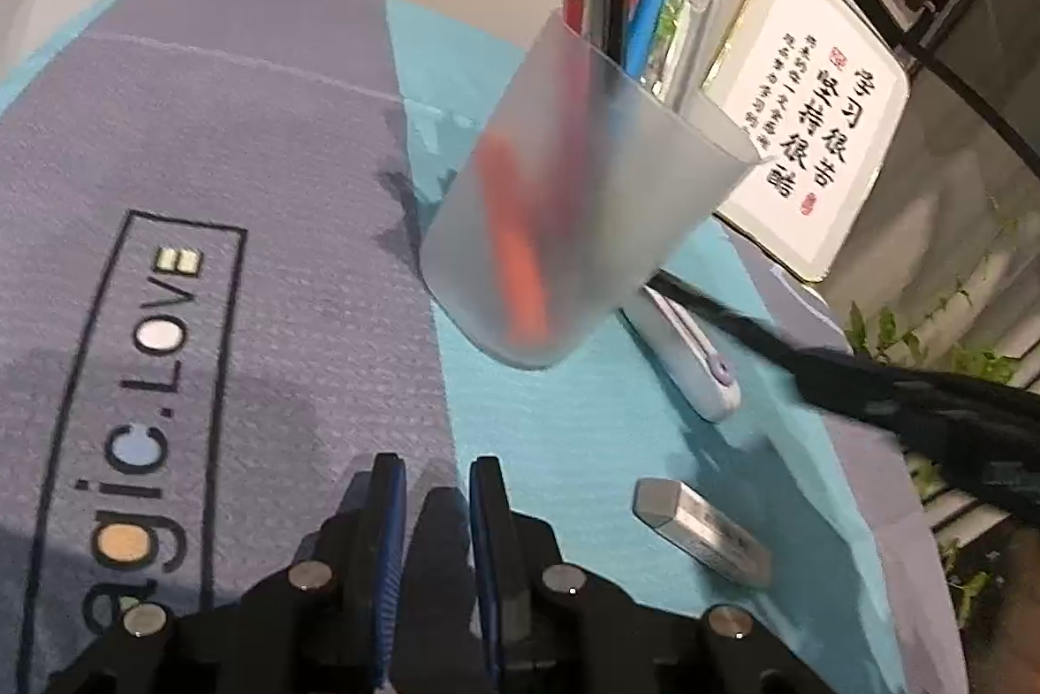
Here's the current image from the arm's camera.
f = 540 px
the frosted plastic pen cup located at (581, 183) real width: 2.5 in
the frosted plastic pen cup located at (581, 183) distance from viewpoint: 5.2 in
